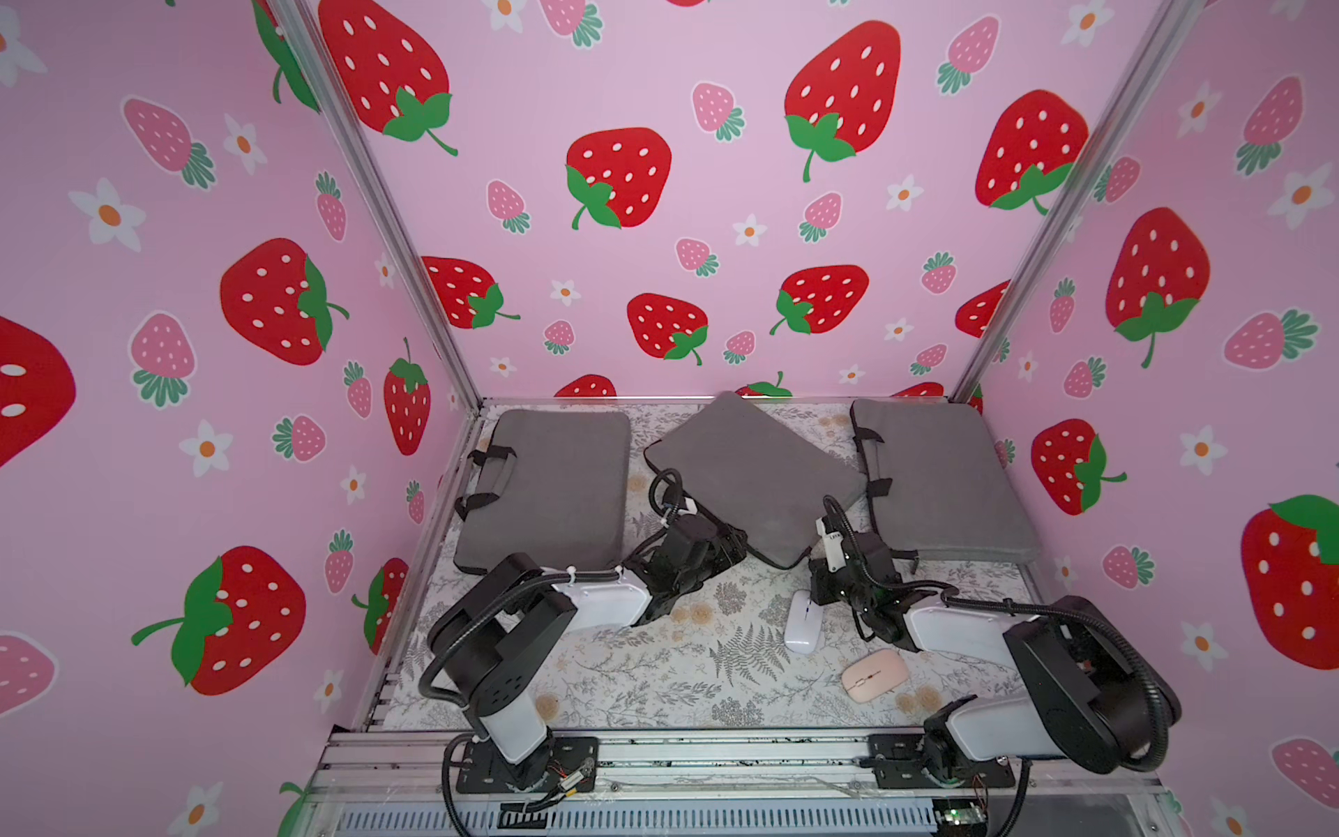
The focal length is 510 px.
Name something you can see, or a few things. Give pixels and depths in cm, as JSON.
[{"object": "pink computer mouse", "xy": [876, 674], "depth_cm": 81.9}, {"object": "white ribbed vent strip", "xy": [924, 820], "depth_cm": 71.5}, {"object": "white computer mouse", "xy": [803, 639], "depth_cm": 86.8}]
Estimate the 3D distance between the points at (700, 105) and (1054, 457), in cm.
87.7
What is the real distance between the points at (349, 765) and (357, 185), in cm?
91.9
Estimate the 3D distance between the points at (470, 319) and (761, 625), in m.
0.86
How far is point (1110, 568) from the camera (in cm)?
82.2
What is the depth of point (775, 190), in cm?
90.3
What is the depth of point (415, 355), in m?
1.01
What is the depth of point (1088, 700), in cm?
43.9
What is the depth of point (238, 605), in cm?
62.4
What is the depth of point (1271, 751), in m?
0.60
